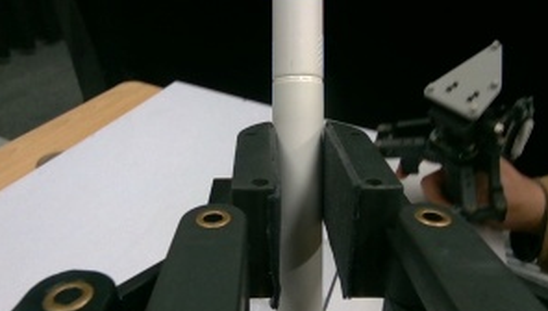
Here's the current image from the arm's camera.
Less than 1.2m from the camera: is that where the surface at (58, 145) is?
Yes.

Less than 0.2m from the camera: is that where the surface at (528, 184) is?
No.

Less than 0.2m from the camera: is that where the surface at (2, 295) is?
No.

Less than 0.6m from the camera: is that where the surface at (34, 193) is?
Yes.

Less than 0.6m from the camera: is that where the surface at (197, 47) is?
No.

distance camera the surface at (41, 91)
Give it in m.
2.072m.

